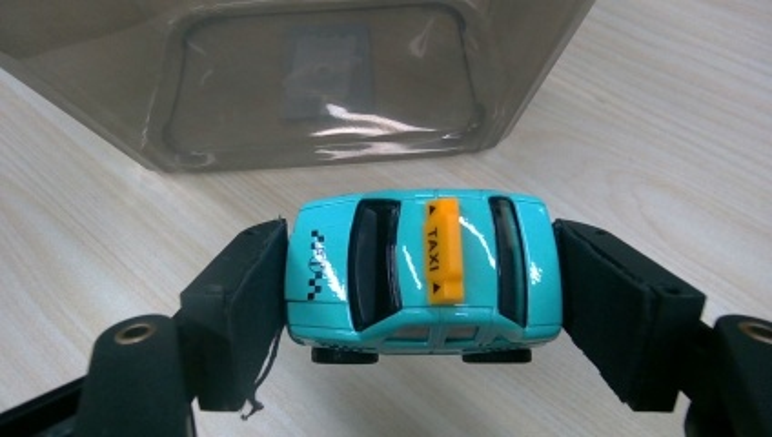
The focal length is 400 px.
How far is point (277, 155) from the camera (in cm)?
20.5
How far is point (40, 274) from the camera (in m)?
0.182
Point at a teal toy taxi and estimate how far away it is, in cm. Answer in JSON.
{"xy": [425, 270], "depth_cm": 7.9}
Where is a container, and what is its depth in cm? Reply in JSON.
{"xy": [221, 86], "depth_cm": 22.4}
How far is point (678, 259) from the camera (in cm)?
18.1
